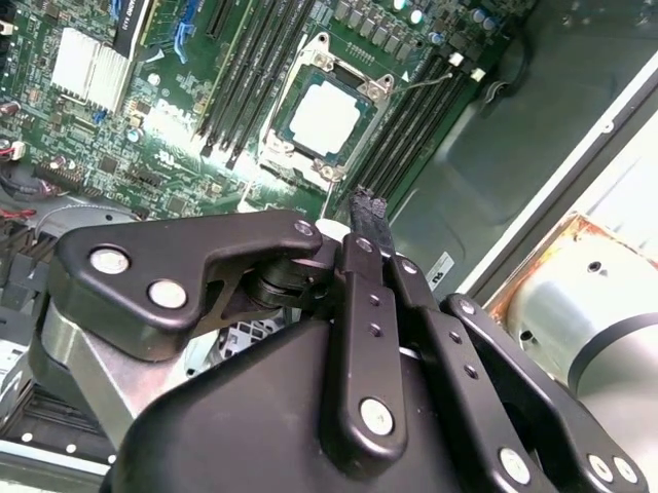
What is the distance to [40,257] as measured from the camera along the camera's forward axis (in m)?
0.272

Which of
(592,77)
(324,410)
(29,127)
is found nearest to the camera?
(324,410)

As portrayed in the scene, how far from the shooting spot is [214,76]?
0.957ft

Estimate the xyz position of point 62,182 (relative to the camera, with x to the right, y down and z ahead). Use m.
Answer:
(-0.209, -0.049, 0.317)

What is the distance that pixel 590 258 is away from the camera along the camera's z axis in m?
0.386

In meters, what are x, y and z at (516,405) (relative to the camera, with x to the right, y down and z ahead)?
(0.047, 0.040, 0.101)

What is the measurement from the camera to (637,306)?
338 mm

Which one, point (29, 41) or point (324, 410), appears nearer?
point (324, 410)

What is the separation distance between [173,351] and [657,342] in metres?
0.379

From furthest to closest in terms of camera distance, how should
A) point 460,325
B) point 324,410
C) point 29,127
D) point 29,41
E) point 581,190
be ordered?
point 29,127, point 29,41, point 581,190, point 460,325, point 324,410

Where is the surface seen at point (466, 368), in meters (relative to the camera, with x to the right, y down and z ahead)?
(0.029, 0.026, 0.086)

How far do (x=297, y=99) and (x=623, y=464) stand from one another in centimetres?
27.8

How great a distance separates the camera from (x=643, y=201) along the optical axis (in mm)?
394

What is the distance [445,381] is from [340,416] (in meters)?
0.030

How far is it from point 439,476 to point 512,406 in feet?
0.146

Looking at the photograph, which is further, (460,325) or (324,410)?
(460,325)

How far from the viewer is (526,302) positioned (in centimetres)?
40.4

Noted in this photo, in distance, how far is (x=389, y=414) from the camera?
0.065m

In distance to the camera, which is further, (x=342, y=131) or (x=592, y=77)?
(x=342, y=131)

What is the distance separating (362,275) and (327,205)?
24.6cm

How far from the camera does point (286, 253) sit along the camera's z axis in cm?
10.7

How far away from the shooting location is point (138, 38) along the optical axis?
0.217 m
